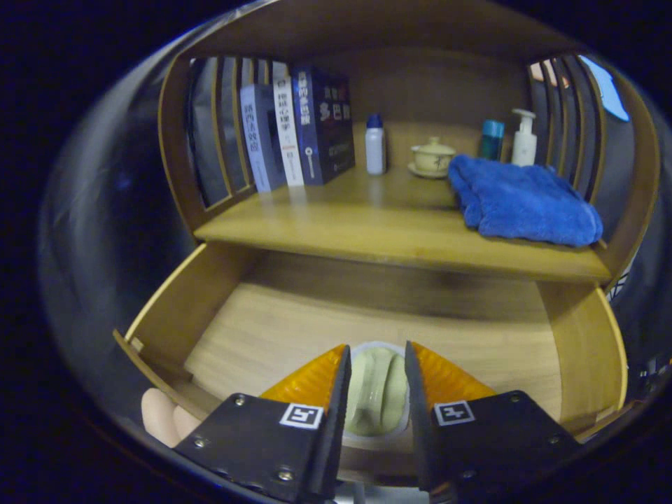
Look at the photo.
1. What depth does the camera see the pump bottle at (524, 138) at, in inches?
About 9.5 inches from the camera.
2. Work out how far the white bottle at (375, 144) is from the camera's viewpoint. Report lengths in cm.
I'd say 35.3 centimeters.
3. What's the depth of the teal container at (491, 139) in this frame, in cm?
It's 27.4 centimeters away.
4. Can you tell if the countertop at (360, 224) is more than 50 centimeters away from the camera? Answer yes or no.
No
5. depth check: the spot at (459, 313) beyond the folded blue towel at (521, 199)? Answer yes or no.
Yes
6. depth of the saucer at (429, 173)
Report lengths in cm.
33.9 centimeters, roughly.
